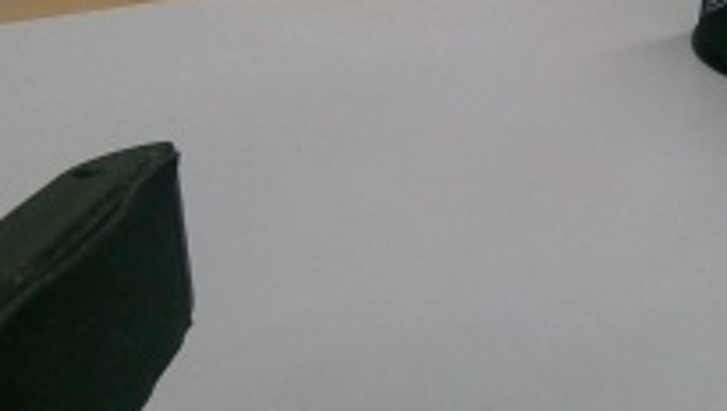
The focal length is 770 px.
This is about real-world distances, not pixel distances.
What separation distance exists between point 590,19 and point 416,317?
0.21m

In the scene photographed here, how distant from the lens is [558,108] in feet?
1.01

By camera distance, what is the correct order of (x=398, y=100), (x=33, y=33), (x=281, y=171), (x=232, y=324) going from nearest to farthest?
(x=232, y=324) → (x=281, y=171) → (x=398, y=100) → (x=33, y=33)

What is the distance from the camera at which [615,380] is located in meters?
0.20

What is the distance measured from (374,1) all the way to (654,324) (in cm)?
25.0

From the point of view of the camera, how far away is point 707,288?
22.1 centimetres

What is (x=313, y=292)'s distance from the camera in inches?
9.31

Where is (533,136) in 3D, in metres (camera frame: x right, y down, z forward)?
(0.066, -0.027, 0.292)

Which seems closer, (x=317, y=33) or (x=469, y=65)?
(x=469, y=65)

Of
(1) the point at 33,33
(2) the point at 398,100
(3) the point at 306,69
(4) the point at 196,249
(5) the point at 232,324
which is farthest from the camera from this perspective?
(1) the point at 33,33

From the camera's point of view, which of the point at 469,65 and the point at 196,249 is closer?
the point at 196,249

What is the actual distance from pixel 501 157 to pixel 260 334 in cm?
11.1

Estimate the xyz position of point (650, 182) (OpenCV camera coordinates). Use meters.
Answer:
(0.102, -0.008, 0.263)

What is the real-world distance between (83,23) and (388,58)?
6.47 inches

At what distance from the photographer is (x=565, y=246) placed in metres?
0.24

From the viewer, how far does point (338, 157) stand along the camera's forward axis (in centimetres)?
29.1

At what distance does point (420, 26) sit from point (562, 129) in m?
0.11

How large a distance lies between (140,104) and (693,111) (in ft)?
0.75

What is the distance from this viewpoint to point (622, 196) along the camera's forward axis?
258mm

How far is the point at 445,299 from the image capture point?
0.752ft

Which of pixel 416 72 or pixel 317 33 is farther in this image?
pixel 317 33

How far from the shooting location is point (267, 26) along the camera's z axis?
388 mm

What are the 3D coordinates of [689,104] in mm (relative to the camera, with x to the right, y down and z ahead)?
(134, -41, 300)
